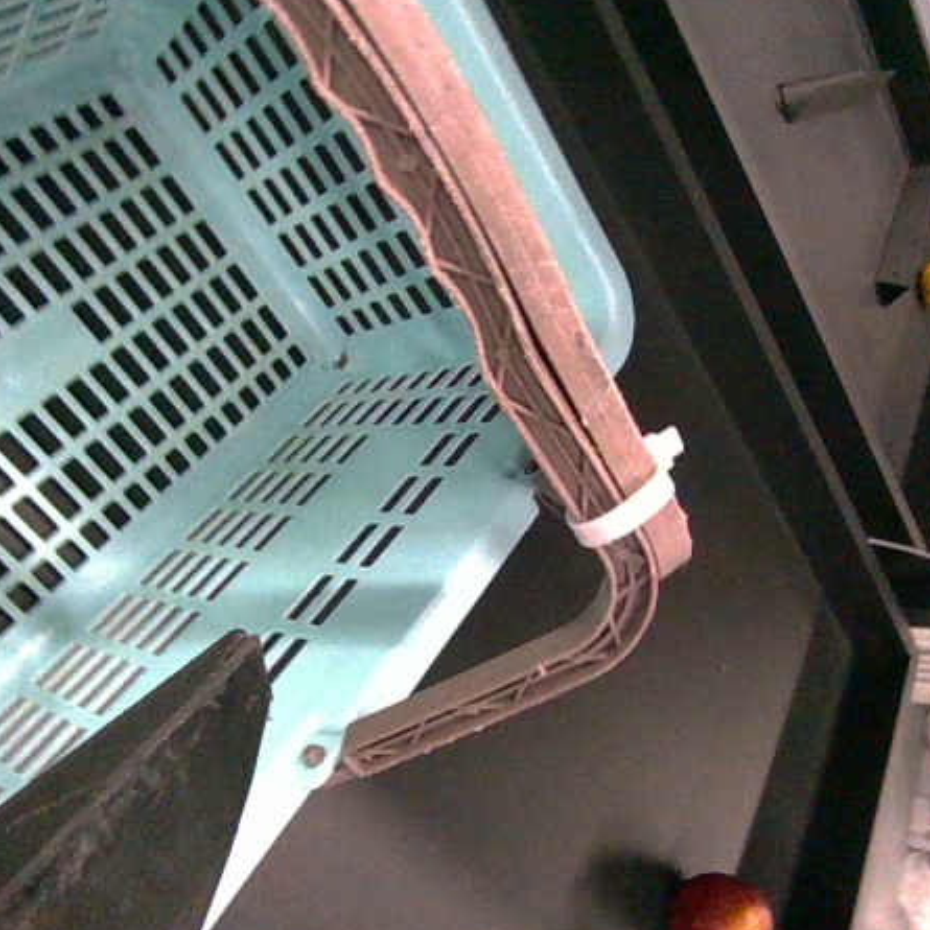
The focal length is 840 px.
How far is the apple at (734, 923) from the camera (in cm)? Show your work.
True size ≈ 8.6 cm
Endpoints: (669, 923), (774, 923)
Size in the image = 774 - 669 = 105 px
Distance = focal length * true size / size in the image = 840 * 8.6 / 105 = 68.8 cm
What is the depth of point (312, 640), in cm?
29.8
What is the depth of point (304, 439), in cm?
45.3
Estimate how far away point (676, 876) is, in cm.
71.1
